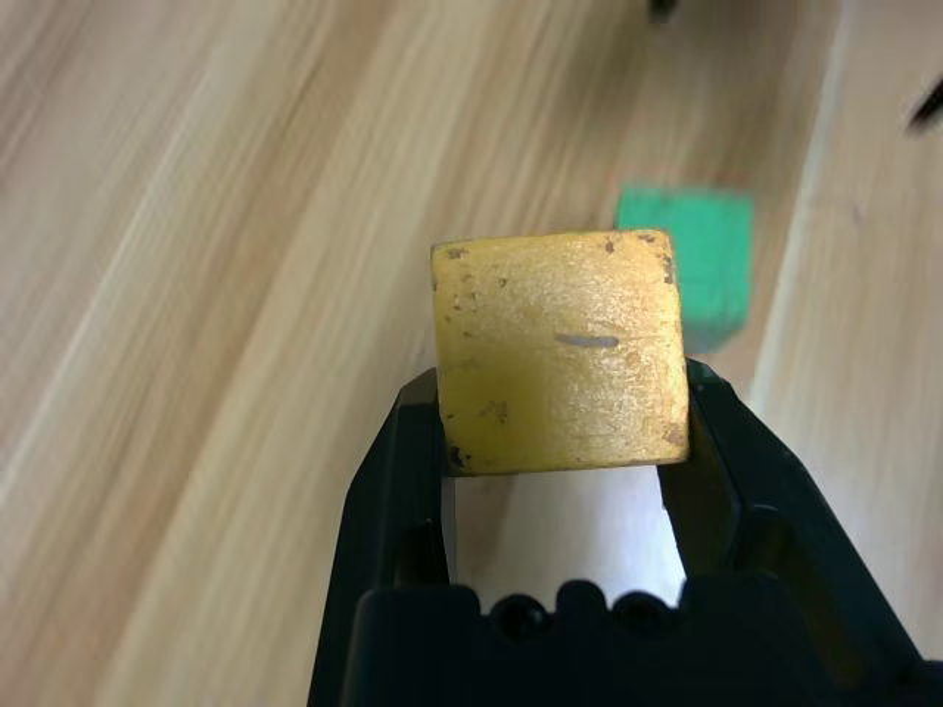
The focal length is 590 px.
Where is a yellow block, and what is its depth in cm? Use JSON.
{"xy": [557, 327], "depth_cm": 10.3}
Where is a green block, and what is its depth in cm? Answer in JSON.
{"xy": [705, 221], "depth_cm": 18.6}
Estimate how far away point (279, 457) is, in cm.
25.8
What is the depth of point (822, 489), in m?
0.231
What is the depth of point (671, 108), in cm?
28.0
